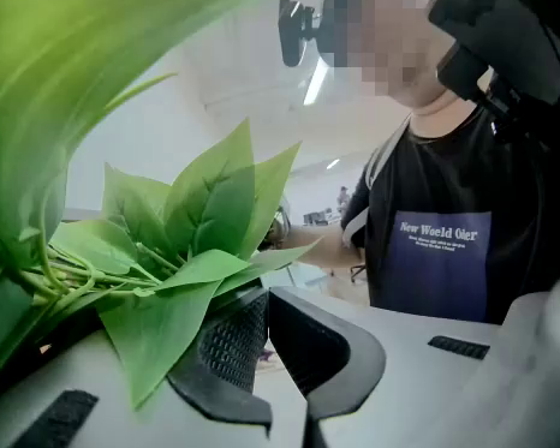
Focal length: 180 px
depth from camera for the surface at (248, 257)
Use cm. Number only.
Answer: 11.0
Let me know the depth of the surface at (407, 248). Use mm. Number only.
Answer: 222
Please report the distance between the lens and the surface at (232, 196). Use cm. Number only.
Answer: 10.3
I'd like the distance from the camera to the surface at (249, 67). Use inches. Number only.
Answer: 67.0
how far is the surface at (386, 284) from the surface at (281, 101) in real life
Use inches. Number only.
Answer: 113.4
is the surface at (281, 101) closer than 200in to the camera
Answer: Yep.
